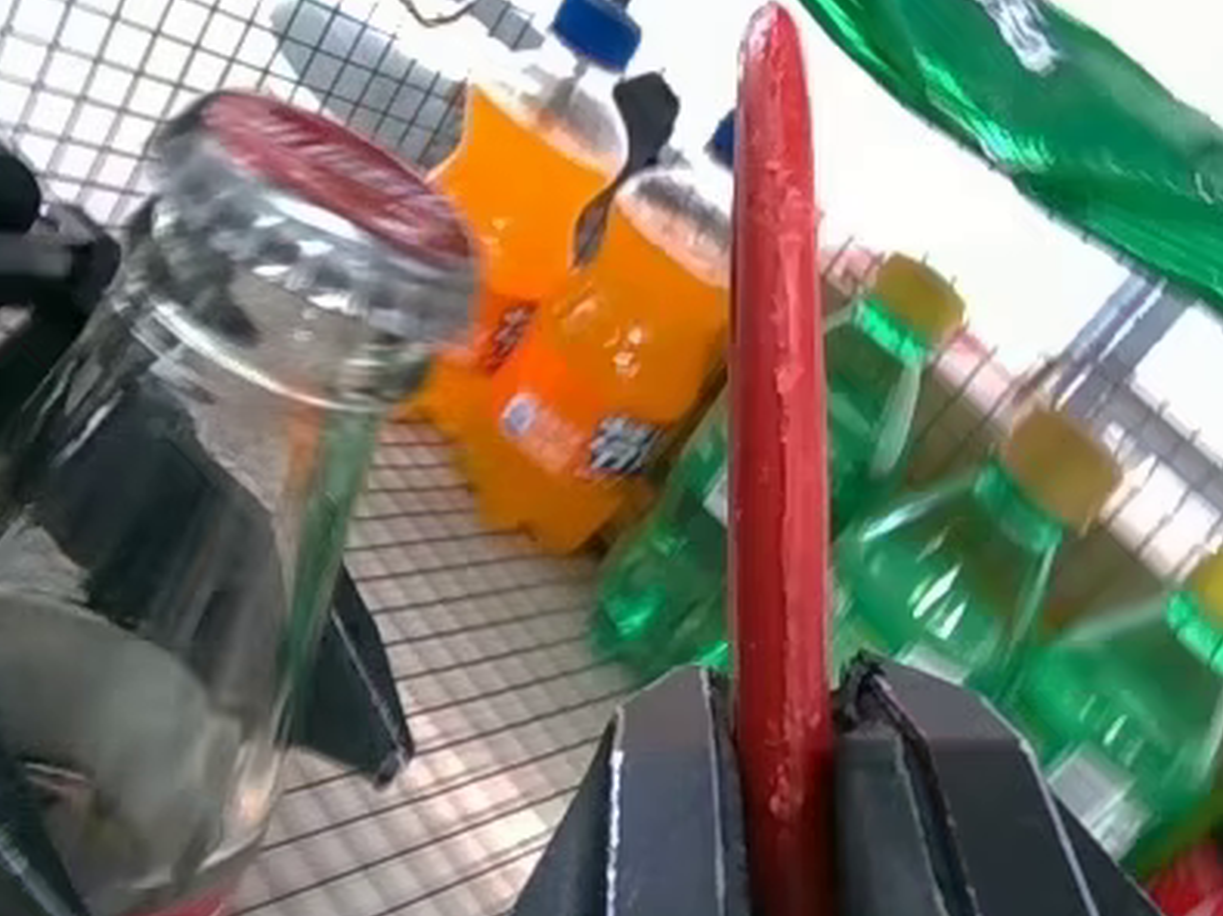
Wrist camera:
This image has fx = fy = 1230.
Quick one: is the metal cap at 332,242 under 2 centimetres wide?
no
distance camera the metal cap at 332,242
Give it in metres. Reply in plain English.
From the viewpoint of this photo, the metal cap at 332,242 is 0.118 metres away.
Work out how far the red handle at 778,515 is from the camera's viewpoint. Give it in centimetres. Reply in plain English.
The depth of the red handle at 778,515 is 7.8 centimetres.
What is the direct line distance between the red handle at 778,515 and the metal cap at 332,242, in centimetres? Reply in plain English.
The distance of the red handle at 778,515 from the metal cap at 332,242 is about 6.2 centimetres.
